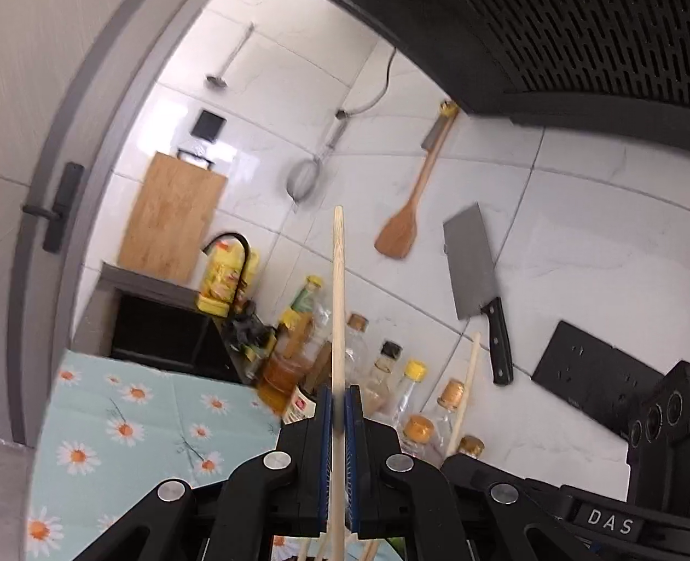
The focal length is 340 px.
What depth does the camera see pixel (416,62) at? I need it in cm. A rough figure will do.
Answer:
Around 49 cm.
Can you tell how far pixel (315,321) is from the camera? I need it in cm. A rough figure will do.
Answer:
Around 66 cm.
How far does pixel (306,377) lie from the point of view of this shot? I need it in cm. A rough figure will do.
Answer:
About 58 cm.
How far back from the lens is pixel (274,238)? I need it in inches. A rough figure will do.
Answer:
45 in from the camera.
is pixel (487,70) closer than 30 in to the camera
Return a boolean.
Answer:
True
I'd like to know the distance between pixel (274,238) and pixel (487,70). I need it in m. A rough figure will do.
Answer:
Close to 0.88 m.
